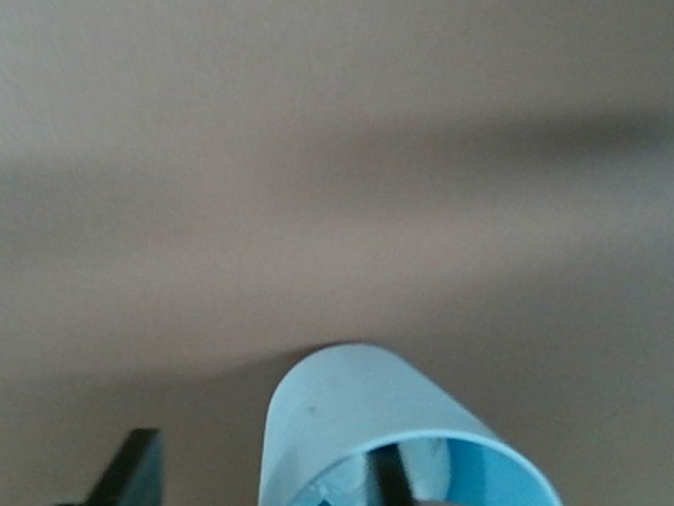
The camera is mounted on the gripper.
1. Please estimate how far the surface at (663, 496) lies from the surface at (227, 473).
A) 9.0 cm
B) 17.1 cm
B
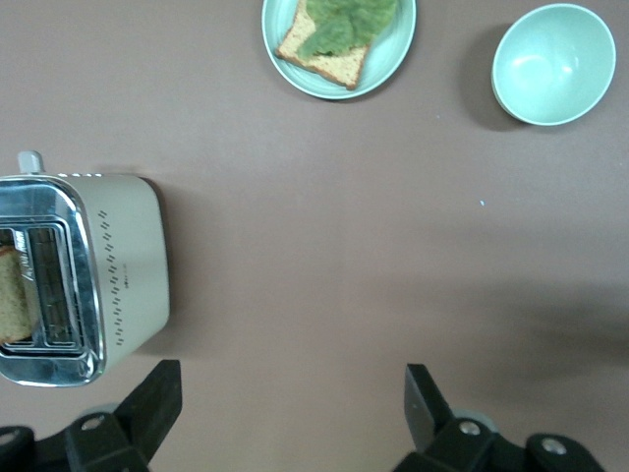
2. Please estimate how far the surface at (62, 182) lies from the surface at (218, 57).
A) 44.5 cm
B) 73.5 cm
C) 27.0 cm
C
